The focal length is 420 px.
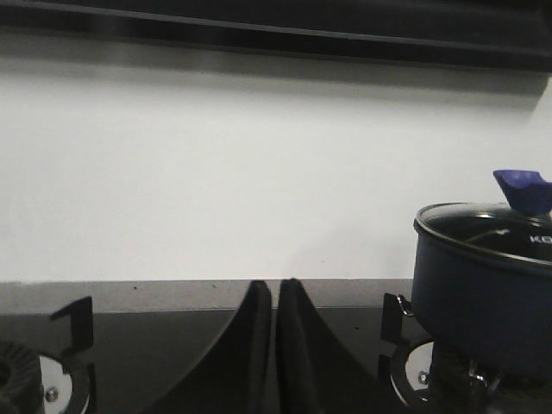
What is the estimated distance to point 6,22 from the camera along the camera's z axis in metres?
0.43

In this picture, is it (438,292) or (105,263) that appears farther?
(105,263)

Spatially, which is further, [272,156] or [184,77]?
[272,156]

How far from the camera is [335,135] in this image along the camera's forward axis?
569 mm

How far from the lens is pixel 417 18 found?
0.51m

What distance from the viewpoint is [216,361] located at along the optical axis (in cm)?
6.8

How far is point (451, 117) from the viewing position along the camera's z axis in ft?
1.93

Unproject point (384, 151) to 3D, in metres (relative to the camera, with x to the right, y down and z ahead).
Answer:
(0.147, -0.053, 0.583)

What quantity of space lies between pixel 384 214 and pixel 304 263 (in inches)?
5.22

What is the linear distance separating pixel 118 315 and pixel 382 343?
30.2 centimetres

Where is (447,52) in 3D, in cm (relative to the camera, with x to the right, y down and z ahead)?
(19.9, -16.1, 50.1)

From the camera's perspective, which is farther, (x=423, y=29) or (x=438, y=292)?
(x=423, y=29)

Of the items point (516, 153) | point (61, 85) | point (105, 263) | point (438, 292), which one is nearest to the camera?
point (438, 292)

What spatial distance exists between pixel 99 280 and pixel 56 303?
0.06m

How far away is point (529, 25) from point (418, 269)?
37.9cm

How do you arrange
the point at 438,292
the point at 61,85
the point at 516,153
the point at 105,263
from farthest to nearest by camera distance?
the point at 516,153, the point at 105,263, the point at 61,85, the point at 438,292

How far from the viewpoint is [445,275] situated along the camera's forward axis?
32.6cm

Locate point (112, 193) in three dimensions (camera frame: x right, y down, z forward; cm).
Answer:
(-20.9, 0.5, 54.5)

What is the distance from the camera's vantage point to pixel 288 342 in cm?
8.1

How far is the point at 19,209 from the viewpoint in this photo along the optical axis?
1.739 ft

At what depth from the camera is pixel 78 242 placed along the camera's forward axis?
1.809 feet

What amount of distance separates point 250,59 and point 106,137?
0.666ft

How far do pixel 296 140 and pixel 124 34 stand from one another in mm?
238
